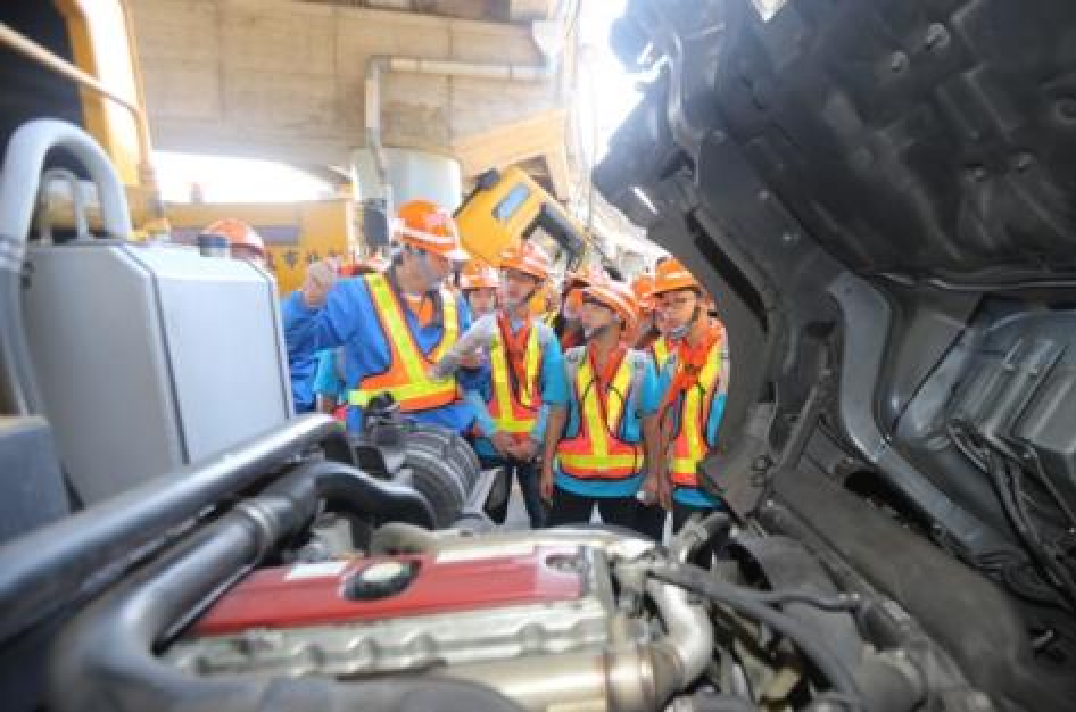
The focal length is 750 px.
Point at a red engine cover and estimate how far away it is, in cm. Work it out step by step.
Position in the image: (415, 599)
Endpoints: (196, 626), (578, 572)
Span in pixels = sqrt((578 - 196)**2 + (626 - 572)**2) = 386 px
True span ~ 57.3 cm
Depth = focal length * true span / span in pixels = 750 * 57.3 / 386 = 111.3 cm
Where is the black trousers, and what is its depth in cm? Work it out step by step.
Position in the image: (585, 508)
Endpoints: (551, 508), (633, 510)
Span in pixels = sqrt((633 - 551)**2 + (510 - 508)**2) = 82 px
True span ~ 37.9 cm
Depth = focal length * true span / span in pixels = 750 * 37.9 / 82 = 346.6 cm
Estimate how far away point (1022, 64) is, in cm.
108.0
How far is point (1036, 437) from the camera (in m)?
1.241
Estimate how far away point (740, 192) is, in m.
1.611
